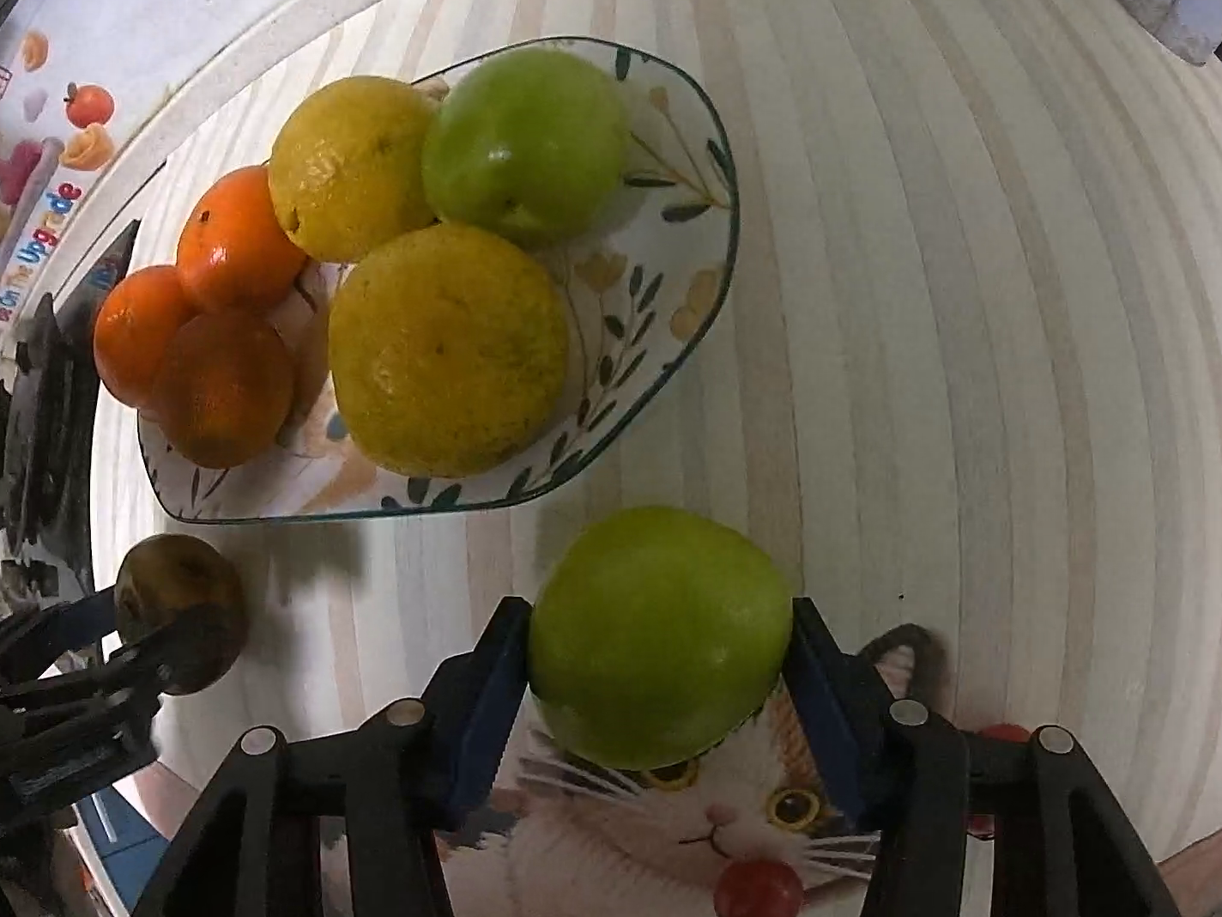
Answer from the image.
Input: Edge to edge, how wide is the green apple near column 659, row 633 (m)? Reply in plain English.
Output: A grasp on the green apple near column 659, row 633 requires a jaw opening of about 0.052 m.
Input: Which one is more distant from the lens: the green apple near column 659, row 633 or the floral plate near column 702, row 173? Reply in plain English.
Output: Ranking the green apple near column 659, row 633 and the floral plate near column 702, row 173 by depth, the farther comes out as the floral plate.
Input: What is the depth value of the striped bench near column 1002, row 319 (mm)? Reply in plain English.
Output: The striped bench near column 1002, row 319 has a depth from the camera of 127 mm.
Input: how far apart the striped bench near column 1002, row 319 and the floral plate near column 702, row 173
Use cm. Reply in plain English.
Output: A string stretched from the striped bench near column 1002, row 319 to the floral plate near column 702, row 173 would measure 9.5 cm.
